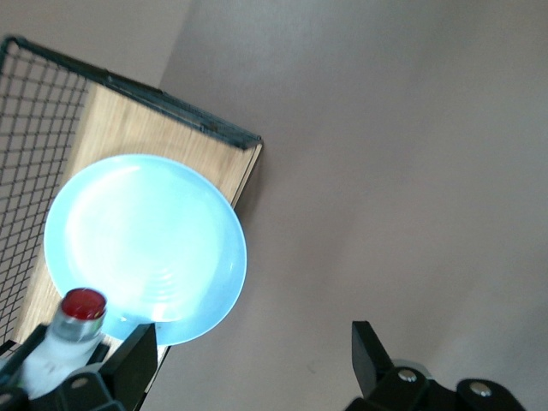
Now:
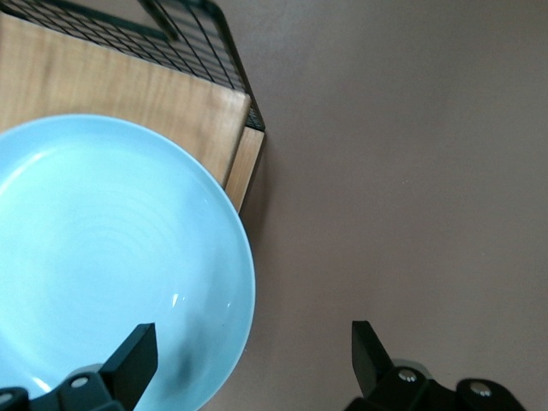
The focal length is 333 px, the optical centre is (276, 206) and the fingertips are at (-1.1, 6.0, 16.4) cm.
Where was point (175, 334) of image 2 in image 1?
[193, 285]
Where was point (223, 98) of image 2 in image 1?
[237, 152]
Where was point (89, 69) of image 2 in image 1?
[152, 120]
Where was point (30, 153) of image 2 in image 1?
[112, 171]
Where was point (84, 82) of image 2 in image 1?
[148, 127]
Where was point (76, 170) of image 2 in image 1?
[140, 184]
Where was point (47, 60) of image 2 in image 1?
[125, 110]
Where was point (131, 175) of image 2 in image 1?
[174, 191]
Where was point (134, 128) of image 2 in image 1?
[180, 167]
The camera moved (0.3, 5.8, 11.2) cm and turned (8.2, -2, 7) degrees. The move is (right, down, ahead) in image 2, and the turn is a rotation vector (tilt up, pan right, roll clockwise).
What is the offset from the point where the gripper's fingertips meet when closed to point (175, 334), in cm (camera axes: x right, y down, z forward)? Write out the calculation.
In image 1: (193, 285)
Lens distortion: small
Without the rotation = (193, 285) rotated by (-8.2, 2, -7) degrees = (215, 346)
Shift in x = 215 - 175 = 40 px
Pixels from centre = 215 - 276 = -61 px
Depth = (focal length * move right - pixels from centre * move ahead) / shift = (333 * 0.3 - (-61) * 11.2) / 40 = (99.9 - (-683.2)) / 40 = 783.1 / 40 = 19.6 cm
Right of the camera = (x - centre x) * depth / focal length = (175 - 276) * 19.6 / 333 = -5.9 cm
Down from the camera = (y - centre y) * depth / focal length = (334 - 206) * 19.6 / 333 = 7.5 cm
Offset = (right, down, depth) - fingertips = (-5.9, 7.5, 19.6) - (-1.1, 6.0, 16.4) = (-4.8, 1.5, 3.2) cm
Would the fingertips close on that exact spot? no
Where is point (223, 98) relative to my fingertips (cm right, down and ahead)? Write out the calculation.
In image 1: (237, 152)
Lens distortion: small
Without the rotation = (237, 152) rotated by (-8.2, 2, -7) degrees = (246, 204)
Shift in y = 204 - 98 = 106 px
Pixels from centre = 204 - 206 = -2 px
Depth = (focal length * move down - pixels from centre * move ahead) / shift = (333 * 5.8 - (-2) * 11.2) / 106 = (1931.4 - (-22.4)) / 106 = 1953.8 / 106 = 18.4 cm
Right of the camera = (x - centre x) * depth / focal length = (223 - 276) * 18.4 / 333 = -2.9 cm
Down from the camera = (y - centre y) * depth / focal length = (98 - 206) * 18.4 / 333 = -6.0 cm
Offset = (right, down, depth) - fingertips = (-2.9, -6.0, 18.4) - (-1.1, 6.0, 16.4) = (-1.8, -12.0, 2.0) cm
Would the fingertips close on that exact spot? no
